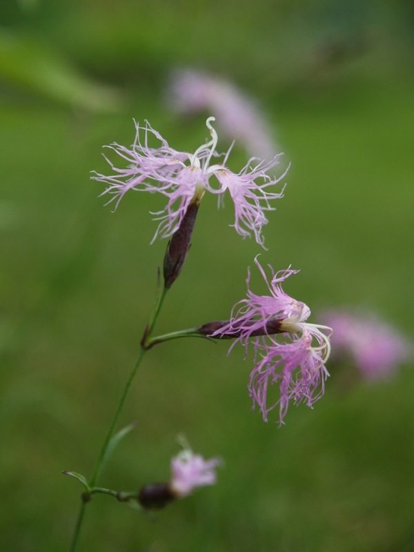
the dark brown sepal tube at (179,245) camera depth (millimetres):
290
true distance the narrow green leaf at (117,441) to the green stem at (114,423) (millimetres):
18
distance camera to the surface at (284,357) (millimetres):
284
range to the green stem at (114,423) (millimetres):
286
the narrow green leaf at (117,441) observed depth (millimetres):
302
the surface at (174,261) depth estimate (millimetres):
291
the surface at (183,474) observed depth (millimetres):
326
